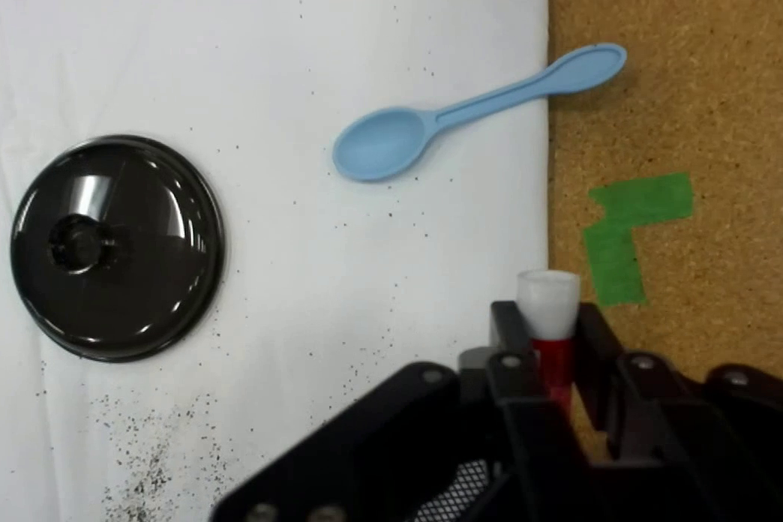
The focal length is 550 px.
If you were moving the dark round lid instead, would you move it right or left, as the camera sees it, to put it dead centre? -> Right.
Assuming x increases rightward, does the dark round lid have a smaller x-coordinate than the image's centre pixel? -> Yes.
